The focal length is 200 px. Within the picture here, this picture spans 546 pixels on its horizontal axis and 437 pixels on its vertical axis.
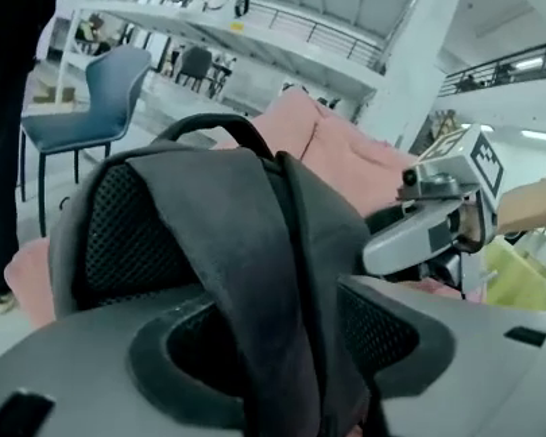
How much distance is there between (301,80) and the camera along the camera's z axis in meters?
1.052

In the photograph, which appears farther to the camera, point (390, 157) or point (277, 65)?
point (277, 65)

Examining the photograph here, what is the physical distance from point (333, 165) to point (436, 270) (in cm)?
38.8

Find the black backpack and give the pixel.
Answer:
(119,227)

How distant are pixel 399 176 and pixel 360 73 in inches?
14.24

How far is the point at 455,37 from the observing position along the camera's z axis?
2751mm

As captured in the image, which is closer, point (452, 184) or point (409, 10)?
point (452, 184)

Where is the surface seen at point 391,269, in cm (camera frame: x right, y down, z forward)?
(8.0, 3.8, 12.9)

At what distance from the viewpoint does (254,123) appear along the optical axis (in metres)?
0.436

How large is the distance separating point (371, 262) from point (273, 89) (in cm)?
173.0

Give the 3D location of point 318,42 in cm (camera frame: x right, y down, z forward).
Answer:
(126.2, -498.0, 437.0)

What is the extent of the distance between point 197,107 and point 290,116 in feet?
2.292

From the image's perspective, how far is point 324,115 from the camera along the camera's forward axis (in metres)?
0.509

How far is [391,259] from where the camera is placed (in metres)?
0.128

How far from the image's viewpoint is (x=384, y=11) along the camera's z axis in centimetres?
55.7

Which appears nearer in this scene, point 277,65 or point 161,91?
point 161,91

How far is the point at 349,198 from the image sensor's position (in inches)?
19.13

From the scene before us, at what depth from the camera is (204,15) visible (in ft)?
1.731
